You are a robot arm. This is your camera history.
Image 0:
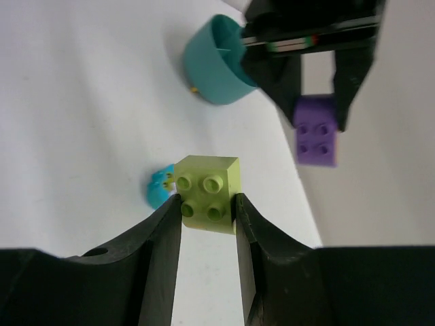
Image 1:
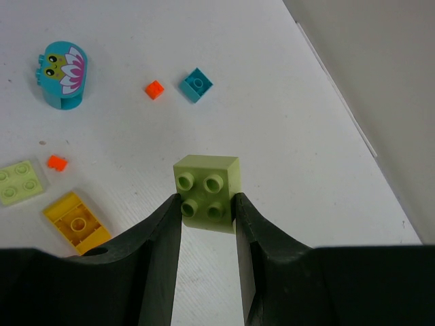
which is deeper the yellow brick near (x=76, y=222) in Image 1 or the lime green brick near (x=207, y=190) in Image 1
the yellow brick

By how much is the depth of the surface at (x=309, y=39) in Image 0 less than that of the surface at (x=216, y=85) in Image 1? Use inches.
9.6 in

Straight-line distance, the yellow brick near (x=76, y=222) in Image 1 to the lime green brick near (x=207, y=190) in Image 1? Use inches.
7.2 in

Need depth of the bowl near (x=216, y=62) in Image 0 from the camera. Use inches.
17.4 in

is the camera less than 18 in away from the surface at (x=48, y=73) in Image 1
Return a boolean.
true

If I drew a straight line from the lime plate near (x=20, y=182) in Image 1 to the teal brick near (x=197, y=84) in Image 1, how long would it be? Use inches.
9.1 in

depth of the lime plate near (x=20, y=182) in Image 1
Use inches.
9.4 in

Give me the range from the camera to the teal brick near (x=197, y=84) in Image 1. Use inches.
14.3 in

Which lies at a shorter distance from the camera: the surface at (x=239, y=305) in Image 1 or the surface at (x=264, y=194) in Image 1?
the surface at (x=239, y=305) in Image 1

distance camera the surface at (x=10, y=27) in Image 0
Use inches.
12.0 in

